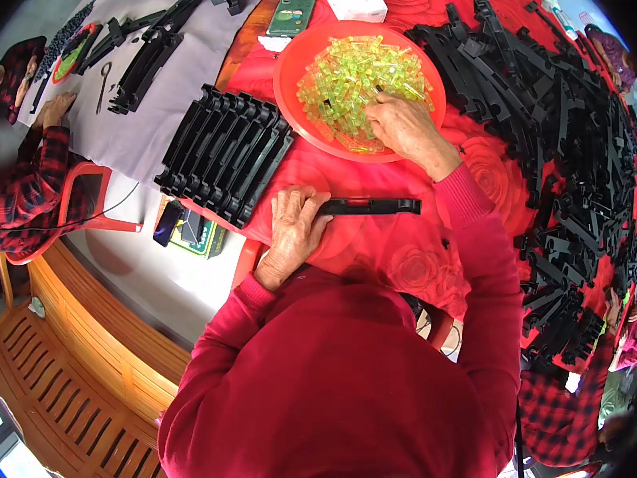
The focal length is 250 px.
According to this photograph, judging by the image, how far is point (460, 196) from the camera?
0.249m

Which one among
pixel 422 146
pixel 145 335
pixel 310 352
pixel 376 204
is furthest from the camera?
pixel 145 335

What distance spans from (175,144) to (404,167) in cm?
38.8

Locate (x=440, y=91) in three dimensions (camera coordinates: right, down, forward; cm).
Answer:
(18.9, -22.7, 29.4)

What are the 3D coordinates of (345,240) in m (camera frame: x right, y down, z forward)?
(0.043, 0.002, 0.391)

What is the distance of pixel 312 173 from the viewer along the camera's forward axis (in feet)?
1.244

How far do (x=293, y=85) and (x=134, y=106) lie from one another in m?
0.347

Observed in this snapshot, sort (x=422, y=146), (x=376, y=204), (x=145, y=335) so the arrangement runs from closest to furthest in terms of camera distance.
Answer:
(x=422, y=146)
(x=376, y=204)
(x=145, y=335)

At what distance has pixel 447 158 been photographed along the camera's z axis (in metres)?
0.248

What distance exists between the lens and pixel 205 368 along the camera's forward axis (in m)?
0.256

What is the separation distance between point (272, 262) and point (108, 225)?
49.84 inches

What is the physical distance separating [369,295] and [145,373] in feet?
3.062

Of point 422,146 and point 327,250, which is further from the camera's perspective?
point 327,250

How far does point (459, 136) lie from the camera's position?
0.366 meters

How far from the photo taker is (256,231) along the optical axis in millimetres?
389

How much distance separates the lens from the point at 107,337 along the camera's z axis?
26.54 inches

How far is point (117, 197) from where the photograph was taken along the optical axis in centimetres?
94.1

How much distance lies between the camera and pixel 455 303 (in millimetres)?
425

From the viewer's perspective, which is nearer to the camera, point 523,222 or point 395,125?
point 395,125

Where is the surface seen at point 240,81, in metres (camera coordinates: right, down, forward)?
(-0.133, -0.278, 0.349)

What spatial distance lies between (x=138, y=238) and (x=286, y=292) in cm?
99.3

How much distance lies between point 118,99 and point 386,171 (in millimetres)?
557
